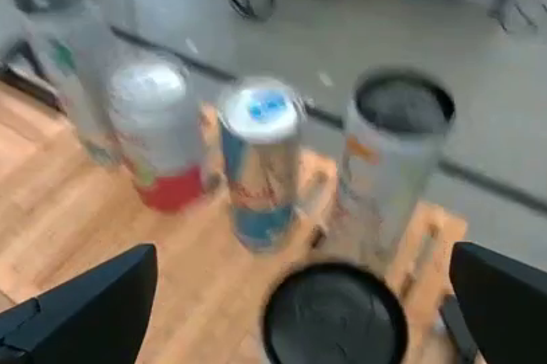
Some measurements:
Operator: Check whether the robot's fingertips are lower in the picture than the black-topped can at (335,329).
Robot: no
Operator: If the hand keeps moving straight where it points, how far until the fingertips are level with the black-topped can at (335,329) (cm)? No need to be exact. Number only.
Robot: 4
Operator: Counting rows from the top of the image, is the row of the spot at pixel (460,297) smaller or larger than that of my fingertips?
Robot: larger
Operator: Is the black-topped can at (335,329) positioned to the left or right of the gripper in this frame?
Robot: right
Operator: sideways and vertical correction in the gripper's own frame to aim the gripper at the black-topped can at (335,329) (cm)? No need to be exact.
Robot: 1 to the right and 5 down
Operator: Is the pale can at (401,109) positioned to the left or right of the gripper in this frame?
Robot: right
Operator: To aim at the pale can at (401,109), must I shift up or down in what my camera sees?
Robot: up
